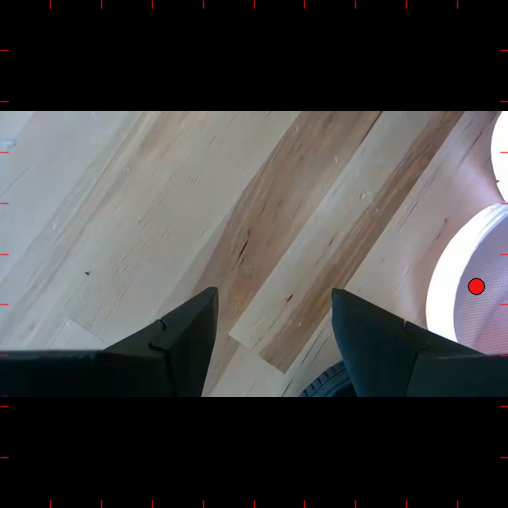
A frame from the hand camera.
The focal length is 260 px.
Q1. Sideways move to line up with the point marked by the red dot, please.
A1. Right: 13.6 centimeters

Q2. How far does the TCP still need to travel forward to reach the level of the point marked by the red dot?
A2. Roughly 5.6 centimeters

